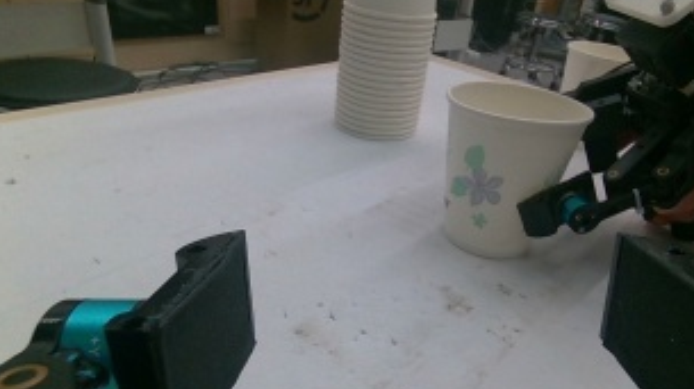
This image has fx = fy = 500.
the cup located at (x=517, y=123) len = 97 mm
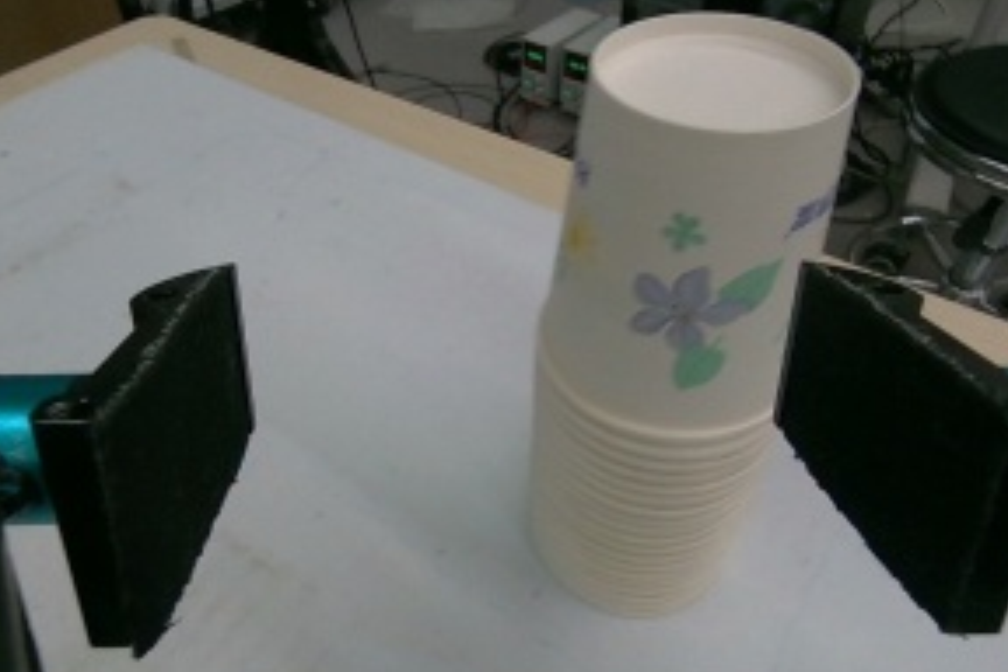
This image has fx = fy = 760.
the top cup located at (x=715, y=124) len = 98 mm
